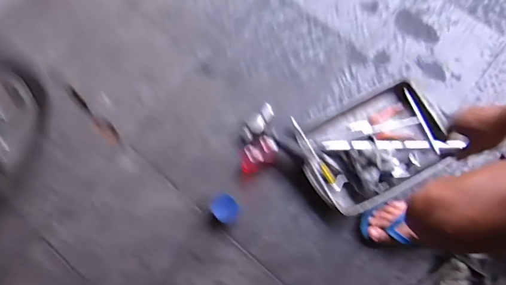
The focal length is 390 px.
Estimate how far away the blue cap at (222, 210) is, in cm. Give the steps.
Endpoints: (224, 193), (224, 224)
True size ≈ 7.2 cm
Apparent size = 224 - 193 = 31 px
Distance = focal length · true size / apparent size = 390 · 7.2 / 31 = 90.6 cm
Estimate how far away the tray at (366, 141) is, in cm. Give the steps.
Endpoints: (308, 181), (440, 119)
True size ≈ 35.7 cm
Apparent size = √((440 - 308)² + (181 - 119)²) = 146 px
Distance = focal length · true size / apparent size = 390 · 35.7 / 146 = 95.4 cm
